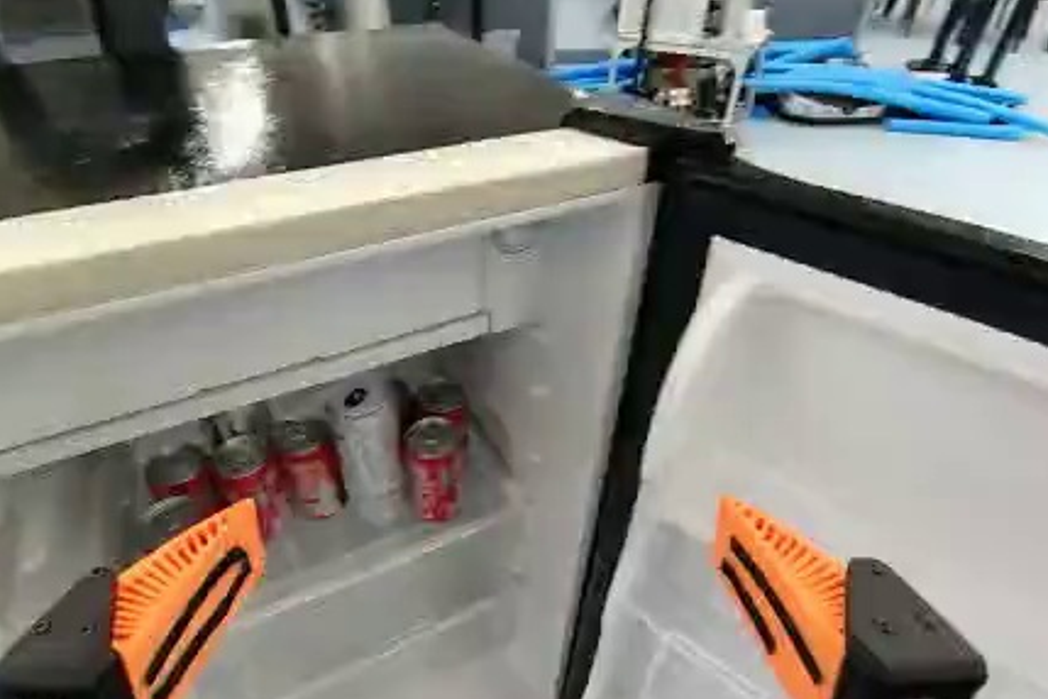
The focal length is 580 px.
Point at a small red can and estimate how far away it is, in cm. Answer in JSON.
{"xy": [431, 446], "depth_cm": 54.8}
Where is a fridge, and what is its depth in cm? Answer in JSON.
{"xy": [311, 204], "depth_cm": 25.2}
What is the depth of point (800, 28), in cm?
296.1
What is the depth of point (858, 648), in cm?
11.0
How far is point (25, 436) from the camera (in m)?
0.333
